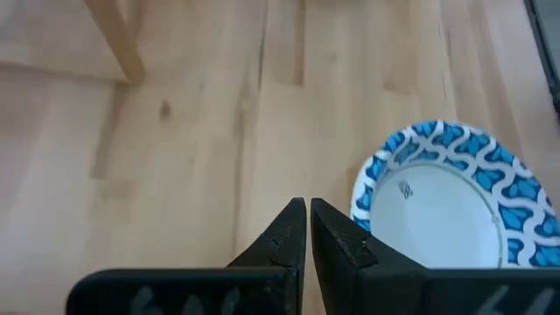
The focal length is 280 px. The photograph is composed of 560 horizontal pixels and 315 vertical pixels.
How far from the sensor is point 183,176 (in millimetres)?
234

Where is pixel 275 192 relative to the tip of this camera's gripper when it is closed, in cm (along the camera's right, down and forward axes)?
(-1.6, 0.9, 13.5)

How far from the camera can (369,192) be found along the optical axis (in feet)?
0.693

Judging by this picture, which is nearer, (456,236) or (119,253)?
(119,253)

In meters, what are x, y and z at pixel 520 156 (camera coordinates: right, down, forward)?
(0.262, -0.005, 0.309)

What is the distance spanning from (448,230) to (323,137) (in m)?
0.144

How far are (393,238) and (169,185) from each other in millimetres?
196

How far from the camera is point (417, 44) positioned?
330 millimetres

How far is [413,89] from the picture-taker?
308 millimetres

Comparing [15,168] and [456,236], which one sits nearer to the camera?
[15,168]

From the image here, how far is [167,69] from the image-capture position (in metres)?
0.260

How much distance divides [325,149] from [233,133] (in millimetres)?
87

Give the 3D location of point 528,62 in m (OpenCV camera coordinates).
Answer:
(0.314, -0.125, 0.357)

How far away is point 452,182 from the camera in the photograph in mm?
274

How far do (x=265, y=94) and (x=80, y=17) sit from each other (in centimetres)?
18.3

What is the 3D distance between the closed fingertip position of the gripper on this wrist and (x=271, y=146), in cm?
15.2

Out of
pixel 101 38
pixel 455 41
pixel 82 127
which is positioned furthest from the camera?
pixel 455 41

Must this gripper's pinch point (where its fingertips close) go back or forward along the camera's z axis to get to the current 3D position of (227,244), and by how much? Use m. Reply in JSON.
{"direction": "forward", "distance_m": 0.116}

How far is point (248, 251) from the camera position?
2.55 inches

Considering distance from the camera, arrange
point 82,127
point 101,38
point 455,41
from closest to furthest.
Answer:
point 82,127, point 101,38, point 455,41

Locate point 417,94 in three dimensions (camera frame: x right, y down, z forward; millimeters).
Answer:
(147, -72, 307)

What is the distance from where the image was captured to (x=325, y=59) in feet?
0.976

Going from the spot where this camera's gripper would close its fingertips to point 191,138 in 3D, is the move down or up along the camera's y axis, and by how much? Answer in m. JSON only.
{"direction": "up", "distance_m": 0.038}

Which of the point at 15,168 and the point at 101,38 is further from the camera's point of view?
the point at 101,38

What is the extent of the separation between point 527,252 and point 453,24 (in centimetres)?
27.5

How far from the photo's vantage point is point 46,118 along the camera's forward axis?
0.227 m

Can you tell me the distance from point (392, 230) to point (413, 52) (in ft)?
0.681
